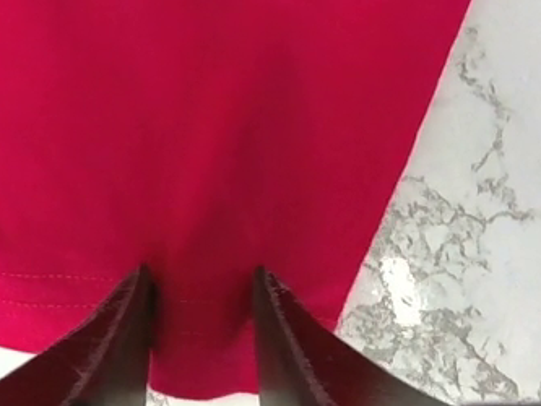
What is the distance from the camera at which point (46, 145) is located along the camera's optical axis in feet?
0.45

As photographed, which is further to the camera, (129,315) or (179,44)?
(179,44)

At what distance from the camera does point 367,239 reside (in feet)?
0.49

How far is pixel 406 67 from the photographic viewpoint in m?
0.14

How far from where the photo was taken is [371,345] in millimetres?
159

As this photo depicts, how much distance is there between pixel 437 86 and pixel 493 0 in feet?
0.07

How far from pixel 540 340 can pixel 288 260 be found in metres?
0.07

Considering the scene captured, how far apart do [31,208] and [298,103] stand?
65 millimetres

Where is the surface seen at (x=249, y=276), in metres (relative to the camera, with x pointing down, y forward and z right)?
(0.017, 0.149, -0.005)

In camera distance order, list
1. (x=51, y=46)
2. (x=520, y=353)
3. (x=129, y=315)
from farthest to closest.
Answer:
(x=520, y=353), (x=51, y=46), (x=129, y=315)

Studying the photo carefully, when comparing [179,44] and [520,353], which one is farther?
[520,353]

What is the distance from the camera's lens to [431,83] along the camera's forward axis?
0.14 m

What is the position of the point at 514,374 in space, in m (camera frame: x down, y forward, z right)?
(0.042, 0.163, 0.060)

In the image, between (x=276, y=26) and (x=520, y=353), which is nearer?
(x=276, y=26)

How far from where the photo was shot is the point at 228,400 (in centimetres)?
16.2

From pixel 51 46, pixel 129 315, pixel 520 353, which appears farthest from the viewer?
pixel 520 353

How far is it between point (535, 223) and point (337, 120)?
5.3cm

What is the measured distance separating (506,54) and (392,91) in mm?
26

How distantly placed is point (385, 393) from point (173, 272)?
7.7 cm

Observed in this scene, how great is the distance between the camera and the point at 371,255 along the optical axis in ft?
0.50

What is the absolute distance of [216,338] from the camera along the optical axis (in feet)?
0.50

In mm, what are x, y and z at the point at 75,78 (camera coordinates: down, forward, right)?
(-27, 135, -43)

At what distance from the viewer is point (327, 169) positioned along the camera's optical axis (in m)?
0.14
